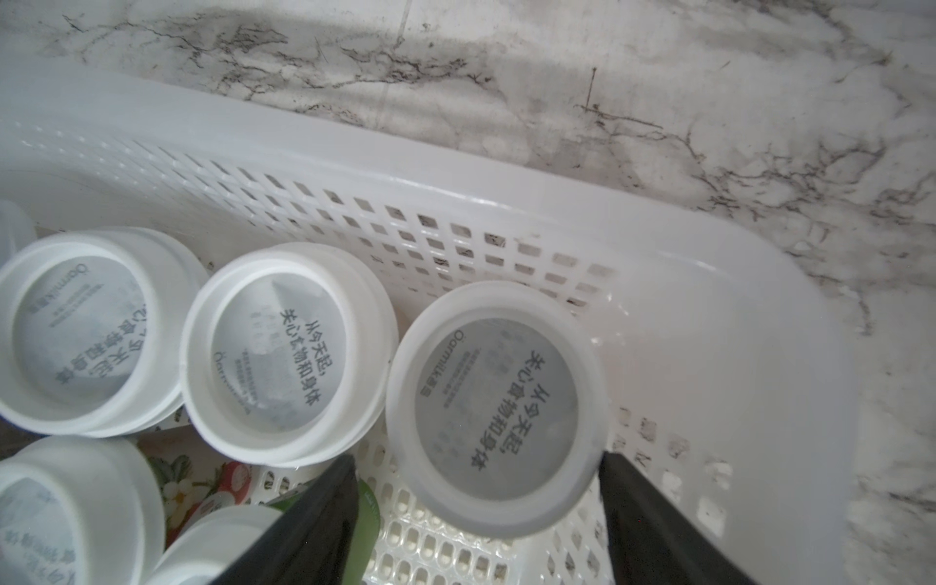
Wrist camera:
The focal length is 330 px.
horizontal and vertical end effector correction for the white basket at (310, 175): Left: 4.6 cm, then up: 7.4 cm
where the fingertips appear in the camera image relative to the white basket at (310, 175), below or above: Below
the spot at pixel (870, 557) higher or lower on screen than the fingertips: Lower
